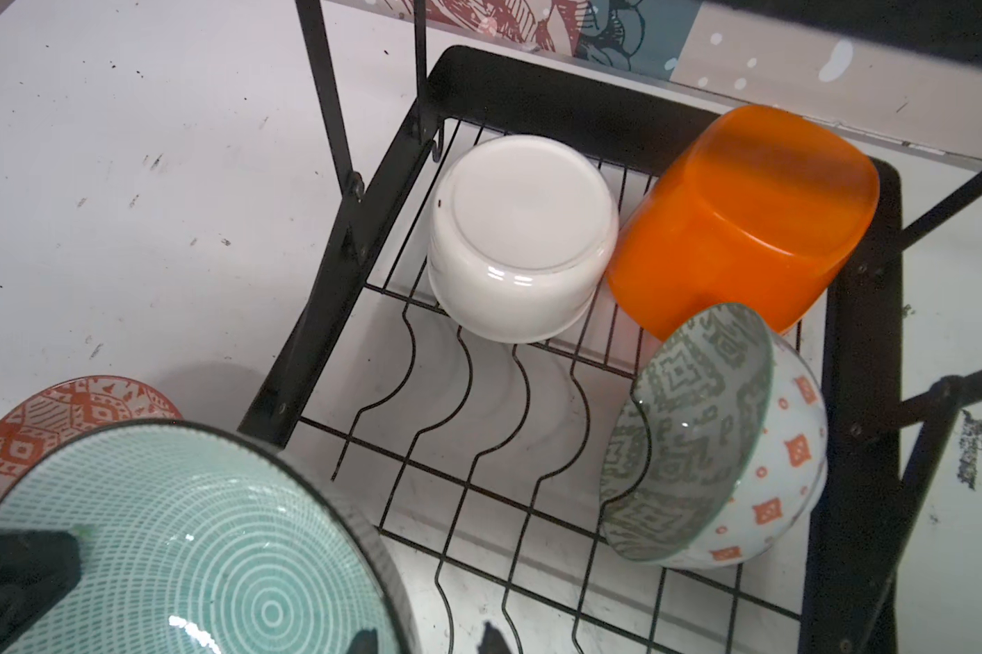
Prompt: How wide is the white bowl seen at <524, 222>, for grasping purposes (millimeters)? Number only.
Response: 97

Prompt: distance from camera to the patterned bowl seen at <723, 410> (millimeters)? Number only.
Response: 247

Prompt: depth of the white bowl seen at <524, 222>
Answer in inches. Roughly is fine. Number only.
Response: 10

